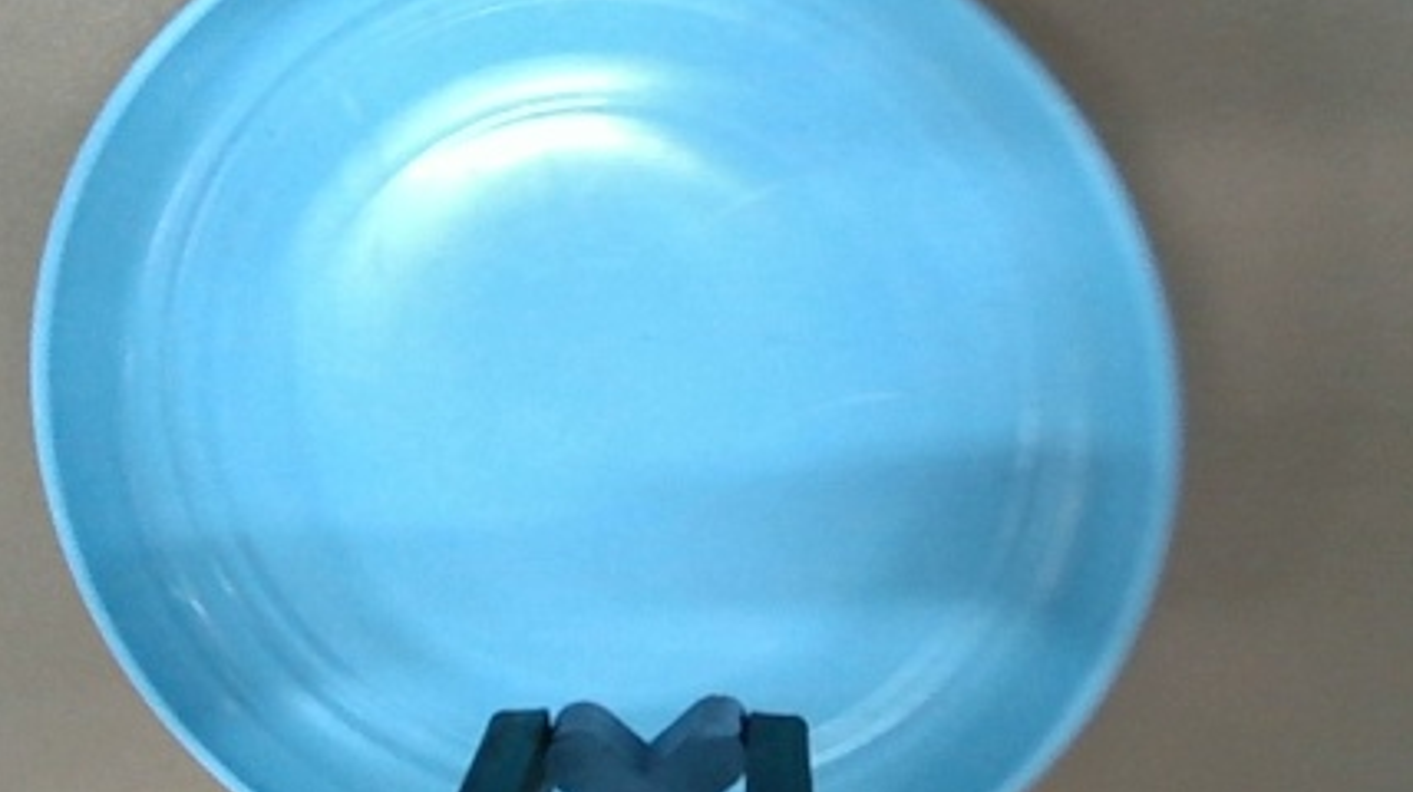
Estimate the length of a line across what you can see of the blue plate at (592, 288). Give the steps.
True span ~ 19.4 cm
Opposite edges: (34, 350), (1170, 356)
Span in the image = sqrt((1170 - 34)**2 + (356 - 350)**2) = 1136 px
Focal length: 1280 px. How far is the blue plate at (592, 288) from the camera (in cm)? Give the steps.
Distance = focal length * true span / span in the image = 1280 * 19.4 / 1136 = 21.9 cm
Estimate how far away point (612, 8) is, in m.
0.219
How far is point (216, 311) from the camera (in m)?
0.239
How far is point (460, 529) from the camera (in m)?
0.251
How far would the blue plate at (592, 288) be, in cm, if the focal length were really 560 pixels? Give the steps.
Distance = focal length * true span / span in the image = 560 * 19.4 / 1136 = 9.6 cm
